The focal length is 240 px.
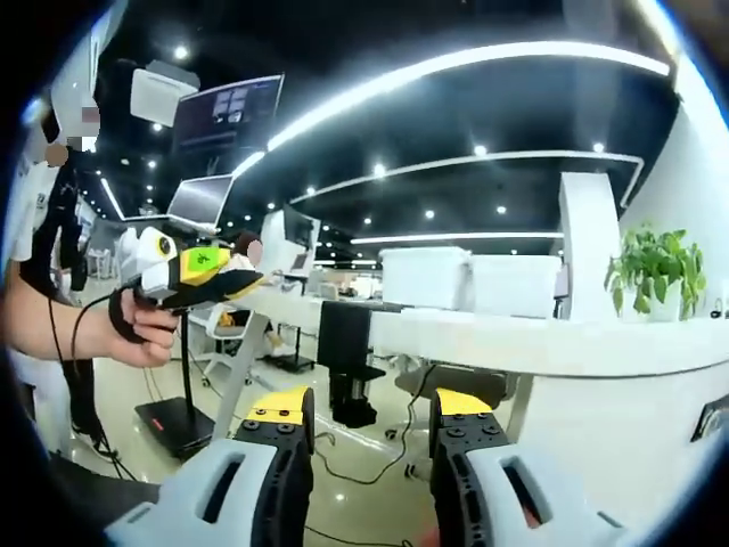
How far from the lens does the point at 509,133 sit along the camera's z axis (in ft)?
7.58

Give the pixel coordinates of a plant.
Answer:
(655,268)

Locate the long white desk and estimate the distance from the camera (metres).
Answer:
[513, 335], 0.111 metres

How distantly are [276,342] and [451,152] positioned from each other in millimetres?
3236

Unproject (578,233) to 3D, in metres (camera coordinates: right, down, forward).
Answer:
(2.415, -0.496, 2.090)

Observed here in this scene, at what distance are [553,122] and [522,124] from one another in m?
0.42

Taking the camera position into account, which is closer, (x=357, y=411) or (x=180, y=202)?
(x=357, y=411)

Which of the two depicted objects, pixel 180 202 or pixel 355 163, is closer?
pixel 180 202

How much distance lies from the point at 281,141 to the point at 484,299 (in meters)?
2.96

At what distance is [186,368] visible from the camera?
74.9cm

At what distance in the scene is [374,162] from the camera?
3.50m

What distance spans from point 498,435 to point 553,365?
0.06m

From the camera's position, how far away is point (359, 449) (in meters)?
0.96

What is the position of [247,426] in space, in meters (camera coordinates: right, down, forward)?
(-0.046, 0.055, 0.065)

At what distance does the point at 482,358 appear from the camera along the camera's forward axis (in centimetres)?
11.8

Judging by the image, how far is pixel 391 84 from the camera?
164.0 cm

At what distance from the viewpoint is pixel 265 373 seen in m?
1.78

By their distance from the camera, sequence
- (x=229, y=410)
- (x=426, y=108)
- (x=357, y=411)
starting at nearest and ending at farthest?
(x=357, y=411) < (x=229, y=410) < (x=426, y=108)

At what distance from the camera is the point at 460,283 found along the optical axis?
3.479 feet

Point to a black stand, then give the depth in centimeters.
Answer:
(345, 353), 17.0 centimeters
